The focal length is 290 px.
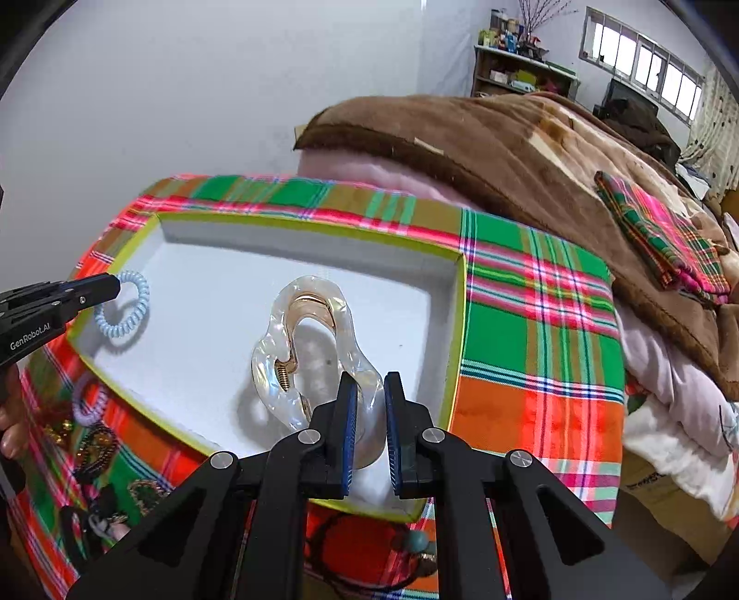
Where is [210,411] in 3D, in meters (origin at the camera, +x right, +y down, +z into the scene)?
(-0.092, 0.060, 0.140)

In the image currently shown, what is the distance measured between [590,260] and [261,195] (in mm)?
335

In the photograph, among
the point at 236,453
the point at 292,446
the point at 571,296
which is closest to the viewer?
the point at 292,446

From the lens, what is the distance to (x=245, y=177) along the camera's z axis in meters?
0.29

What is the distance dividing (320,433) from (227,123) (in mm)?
986

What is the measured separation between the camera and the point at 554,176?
1.142 ft

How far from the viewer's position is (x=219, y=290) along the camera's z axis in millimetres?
191

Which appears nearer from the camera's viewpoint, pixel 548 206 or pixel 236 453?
pixel 236 453

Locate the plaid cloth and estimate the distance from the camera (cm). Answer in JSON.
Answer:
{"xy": [530, 295], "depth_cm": 18.7}

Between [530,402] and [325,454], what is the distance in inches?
5.18

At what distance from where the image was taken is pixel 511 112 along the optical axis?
0.42 meters

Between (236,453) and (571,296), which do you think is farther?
(571,296)

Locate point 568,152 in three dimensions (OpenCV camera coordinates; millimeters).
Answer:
(424, -333, 419)

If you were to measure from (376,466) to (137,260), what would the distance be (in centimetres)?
26.3

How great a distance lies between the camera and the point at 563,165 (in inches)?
14.98

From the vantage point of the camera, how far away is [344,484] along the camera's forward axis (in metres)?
0.06

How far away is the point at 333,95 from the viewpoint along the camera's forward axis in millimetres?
906

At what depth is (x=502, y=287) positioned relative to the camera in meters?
0.19
